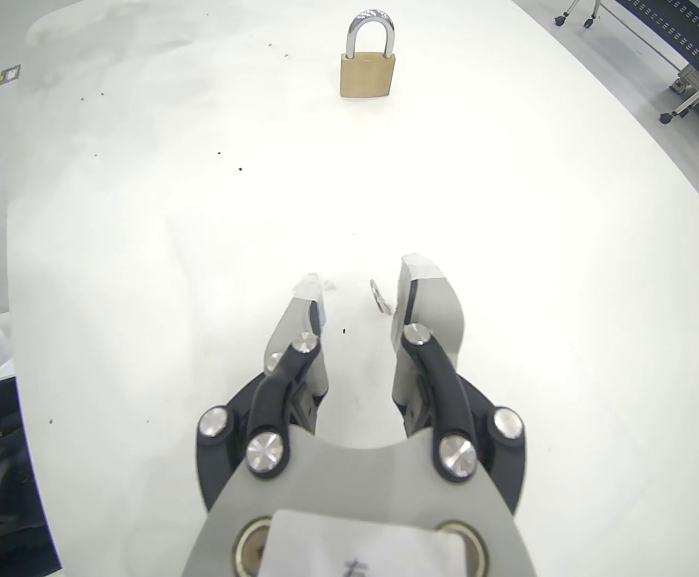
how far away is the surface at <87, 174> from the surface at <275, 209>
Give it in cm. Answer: 15.6 centimetres
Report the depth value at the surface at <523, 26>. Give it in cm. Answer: 31.5 centimetres
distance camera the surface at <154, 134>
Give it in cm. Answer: 20.5 centimetres
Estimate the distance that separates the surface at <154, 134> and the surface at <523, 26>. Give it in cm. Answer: 45.4 centimetres
